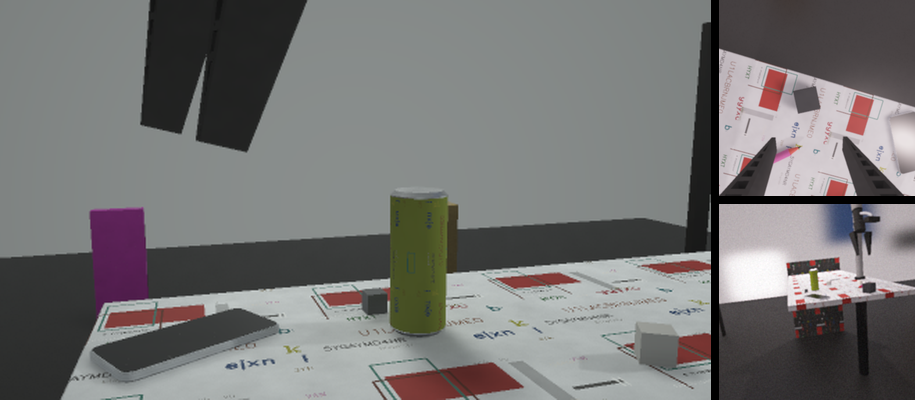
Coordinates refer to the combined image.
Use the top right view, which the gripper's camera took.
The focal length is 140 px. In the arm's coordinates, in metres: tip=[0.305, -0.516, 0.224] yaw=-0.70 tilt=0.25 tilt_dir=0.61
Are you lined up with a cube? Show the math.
Cube: at (806, 99)
Spot straight below the gripper: (803, 115)
Offset right in the picture ≈ 0.006 m
Offset up in the picture ≈ 0.041 m
Picture right, in the arm's axes = (cos(yaw), sin(yaw)) = (cos(-0.70), sin(-0.70)) = (0.765, -0.644)
Picture up, in the arm's axes = (-sin(yaw), cos(yaw)) = (0.644, 0.765)
Move = offset right · picture right + offset up · picture up = 0.006 · (0.765, -0.644) + 0.041 · (0.644, 0.765) = (0.031, 0.028) m
Goal = tip + move = (0.305, -0.516) + (0.031, 0.028) = (0.336, -0.488) m
Distance to move = √(0.031² + 0.028²) = 0.042 m
Lined up (within 0.02 m)? 0.042 ≥ 0.02, so no
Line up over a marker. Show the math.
Marker: at (785, 154)
Spot straight below the gripper: (803, 115)
Offset right in the picture ≈ -0.045 m
Offset up in the picture ≈ -0.089 m
Picture right, in the arm's axes = (cos(yaw), sin(yaw)) = (cos(-0.70), sin(-0.70)) = (0.765, -0.644)
Picture up, in the arm's axes = (-sin(yaw), cos(yaw)) = (0.644, 0.765)
Move = offset right · picture right + offset up · picture up = -0.045 · (0.765, -0.644) + (-0.089) · (0.644, 0.765) = (-0.092, -0.039) m
Goal = tip + move = (0.305, -0.516) + (-0.092, -0.039) = (0.213, -0.555) m
Distance to move = √((-0.092)² + (-0.039)²) = 0.100 m
Already lined up (within 0.02 m)? 0.100 ≥ 0.02, so no
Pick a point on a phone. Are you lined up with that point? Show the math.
Phone: at (907, 142)
Spot straight below the gripper: (803, 115)
Offset right in the picture ≈ 0.258 m
Offset up in the picture ≈ -0.075 m
Picture right, in the arm's axes = (cos(yaw), sin(yaw)) = (cos(-0.70), sin(-0.70)) = (0.765, -0.644)
Picture up, in the arm's axes = (-sin(yaw), cos(yaw)) = (0.644, 0.765)
Move = offset right · picture right + offset up · picture up = 0.258 · (0.765, -0.644) + (-0.075) · (0.644, 0.765) = (0.149, -0.224) m
Goal = tip + move = (0.305, -0.516) + (0.149, -0.224) = (0.454, -0.740) m
Distance to move = √(0.149² + (-0.224)²) = 0.269 m
Lined up (within 0.02 m)? 0.269 ≥ 0.02, so no
